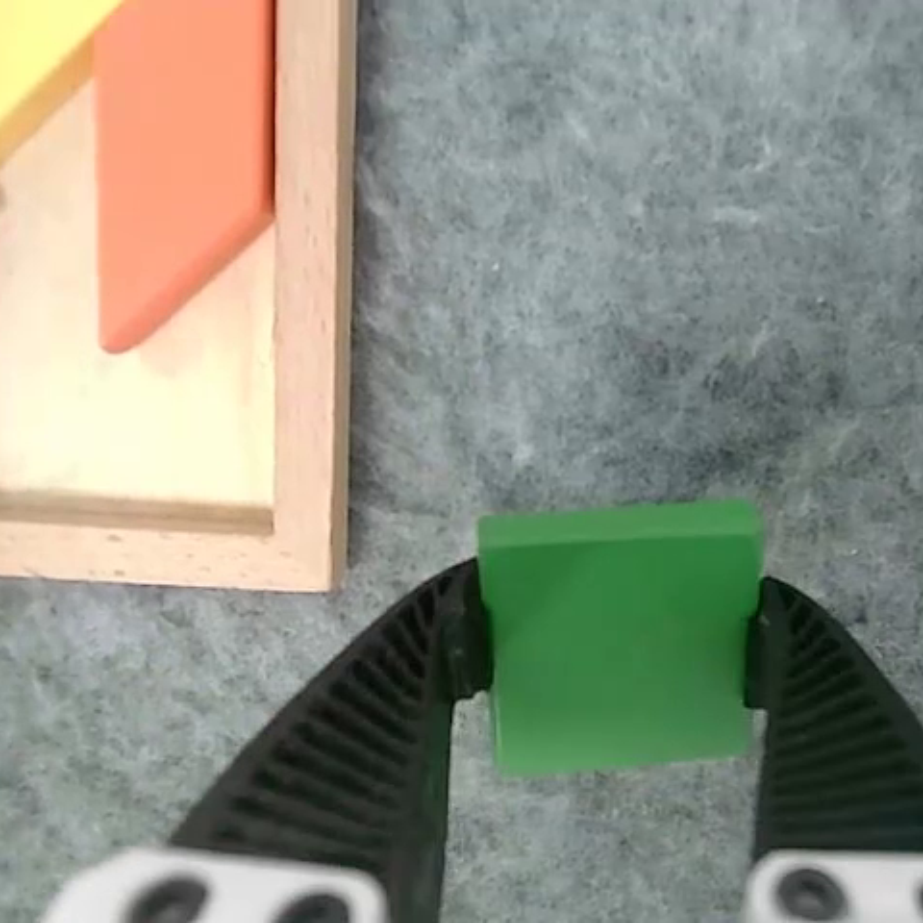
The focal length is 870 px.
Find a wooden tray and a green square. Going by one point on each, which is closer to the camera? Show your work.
Wooden tray: pixel (181, 460), depth ≈ 15.5 cm
Green square: pixel (622, 610), depth ≈ 12.4 cm
Depths: 12.4 < 15.5
Closer to the camera: green square
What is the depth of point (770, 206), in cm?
15.0
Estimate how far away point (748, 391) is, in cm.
15.6
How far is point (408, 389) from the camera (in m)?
0.15
